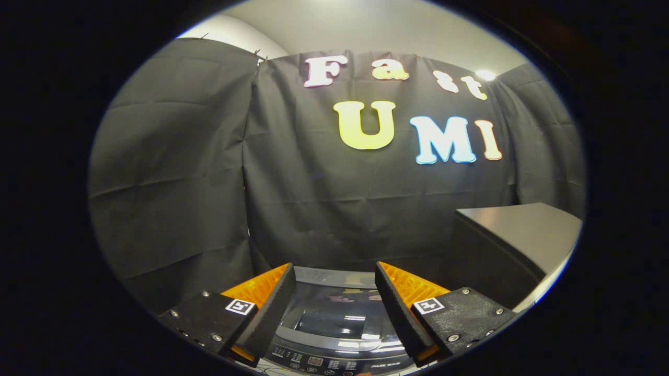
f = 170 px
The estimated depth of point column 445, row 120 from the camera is 73.4 cm.
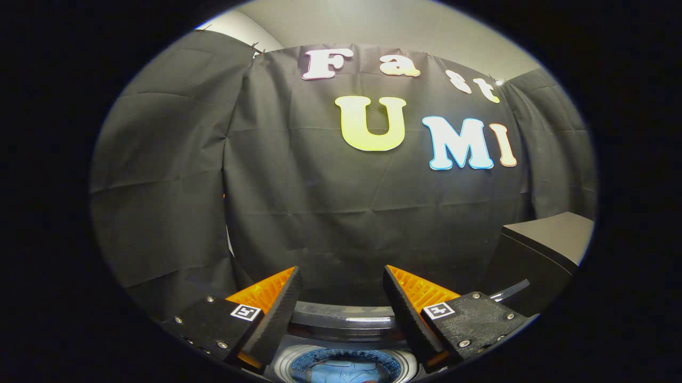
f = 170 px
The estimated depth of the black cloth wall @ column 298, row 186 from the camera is 66.9 cm.
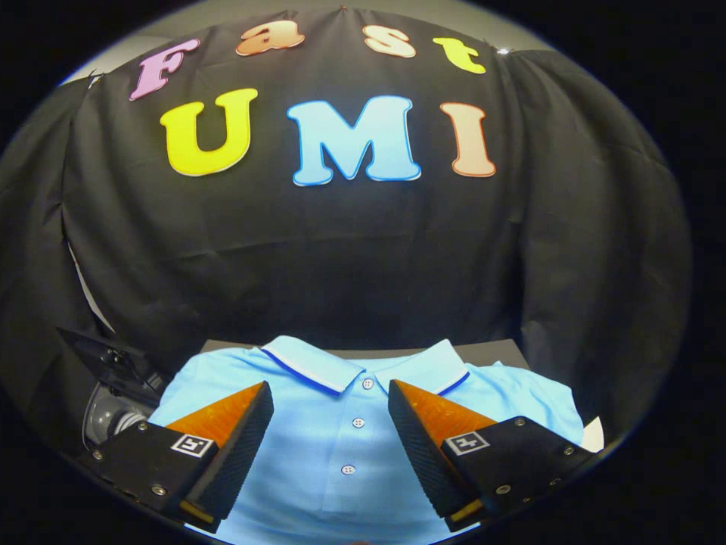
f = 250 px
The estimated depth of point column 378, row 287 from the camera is 78.4 cm.
